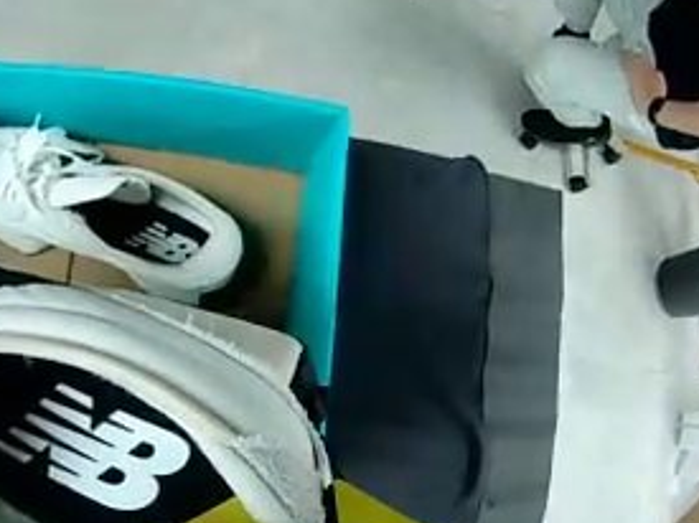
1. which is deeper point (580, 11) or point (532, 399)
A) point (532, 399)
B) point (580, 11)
B
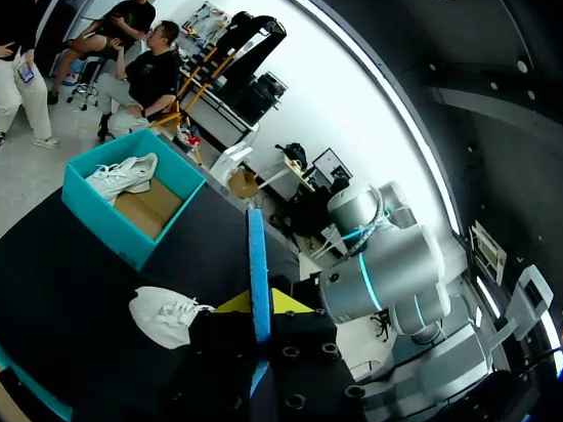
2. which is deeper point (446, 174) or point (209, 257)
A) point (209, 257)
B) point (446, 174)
B
